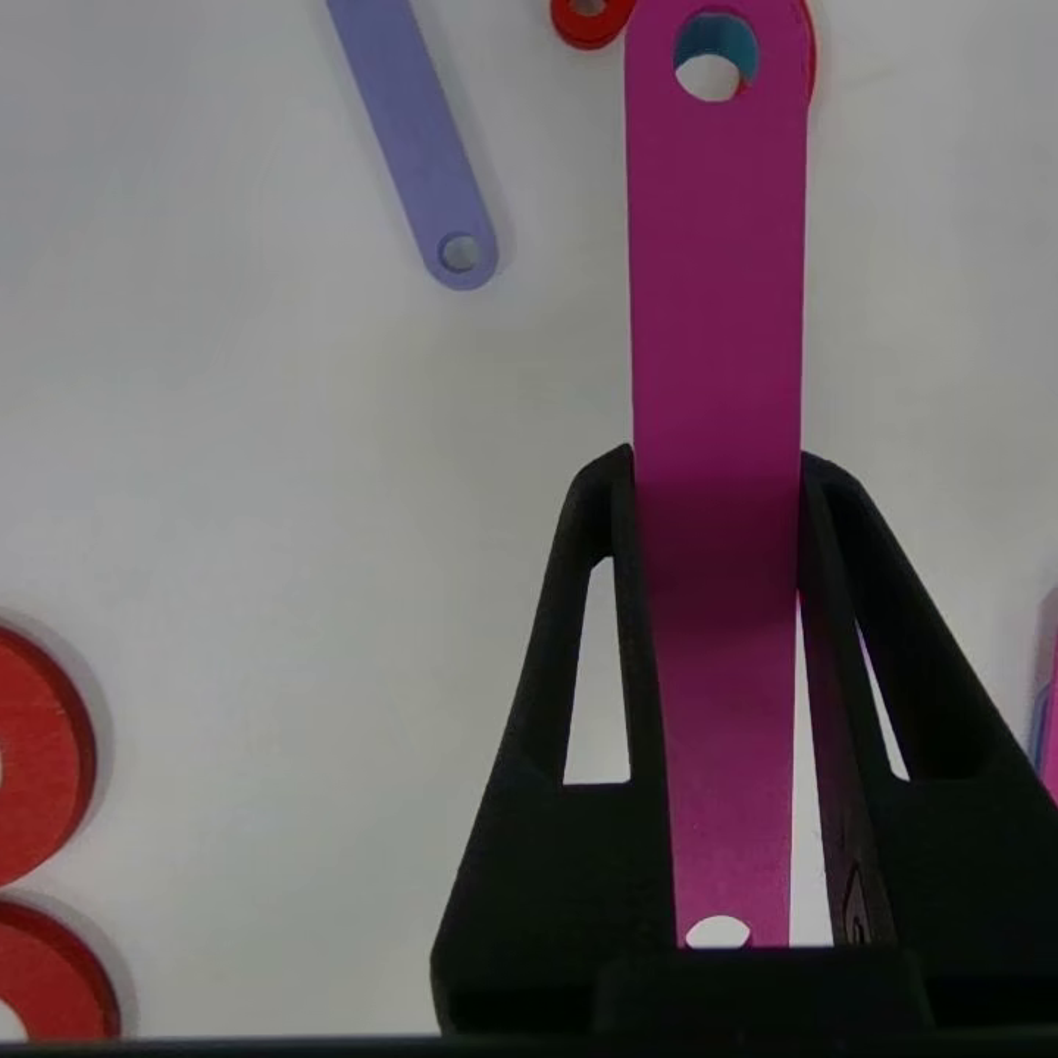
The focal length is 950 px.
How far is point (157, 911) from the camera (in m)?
0.25
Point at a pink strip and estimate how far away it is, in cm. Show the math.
Pixel: (717, 296)
Opposite edges: (635, 473), (800, 473)
Span in pixels = 800 - 635 = 165 px
Real span ~ 2.1 cm
Distance from the camera = focal length * real span / span in pixels = 950 * 2.1 / 165 = 12.1 cm
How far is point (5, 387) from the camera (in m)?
0.24
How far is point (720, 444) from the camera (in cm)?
11.9
